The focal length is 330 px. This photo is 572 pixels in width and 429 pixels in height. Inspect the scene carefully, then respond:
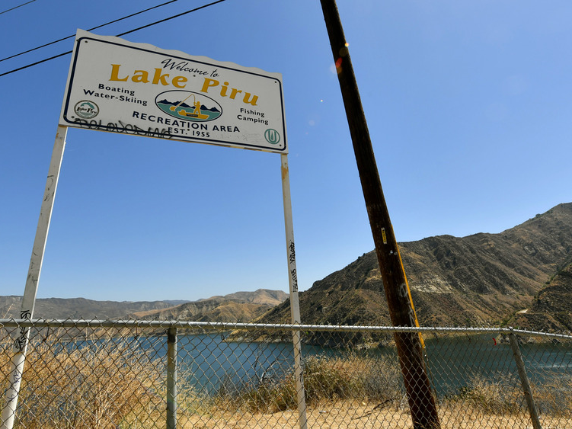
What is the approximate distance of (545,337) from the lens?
386 cm

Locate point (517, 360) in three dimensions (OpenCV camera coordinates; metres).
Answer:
(2.38, 1.50, 3.22)

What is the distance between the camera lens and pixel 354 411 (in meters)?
5.41

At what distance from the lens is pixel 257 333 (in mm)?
3285

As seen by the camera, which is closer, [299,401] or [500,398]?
[299,401]

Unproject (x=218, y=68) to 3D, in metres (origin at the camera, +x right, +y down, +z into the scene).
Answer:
(-0.85, -1.88, 4.37)

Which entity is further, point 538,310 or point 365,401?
point 538,310

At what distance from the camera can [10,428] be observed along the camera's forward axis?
2701 mm

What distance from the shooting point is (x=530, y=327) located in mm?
54414

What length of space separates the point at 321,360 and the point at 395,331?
542 centimetres

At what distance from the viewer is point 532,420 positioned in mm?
3217

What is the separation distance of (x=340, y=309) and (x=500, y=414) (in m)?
64.3

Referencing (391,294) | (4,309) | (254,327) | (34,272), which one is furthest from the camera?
(4,309)

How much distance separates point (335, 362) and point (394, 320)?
443 cm

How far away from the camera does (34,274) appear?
3.06 meters

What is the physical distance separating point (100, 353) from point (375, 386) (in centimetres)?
516

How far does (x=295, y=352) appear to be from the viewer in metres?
3.23

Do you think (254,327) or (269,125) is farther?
(269,125)

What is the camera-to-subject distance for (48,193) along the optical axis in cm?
328

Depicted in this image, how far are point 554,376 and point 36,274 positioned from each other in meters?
9.46

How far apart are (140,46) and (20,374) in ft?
11.6

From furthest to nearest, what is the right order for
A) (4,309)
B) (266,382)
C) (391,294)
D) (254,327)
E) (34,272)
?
(266,382)
(4,309)
(391,294)
(34,272)
(254,327)

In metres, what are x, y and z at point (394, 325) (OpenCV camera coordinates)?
(1.34, 1.37, 3.97)
